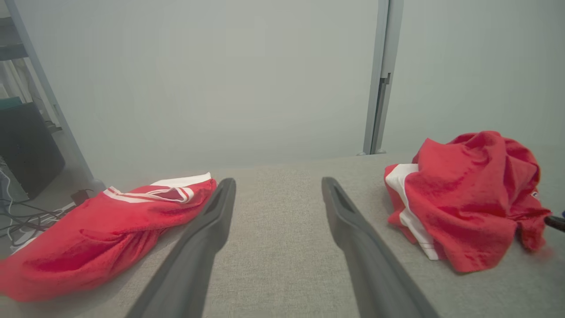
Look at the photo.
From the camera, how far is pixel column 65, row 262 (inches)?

7.4

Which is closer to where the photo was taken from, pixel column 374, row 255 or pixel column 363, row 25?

pixel column 374, row 255

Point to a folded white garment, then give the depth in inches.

No folded white garment in this image

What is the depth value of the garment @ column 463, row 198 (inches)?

8.6

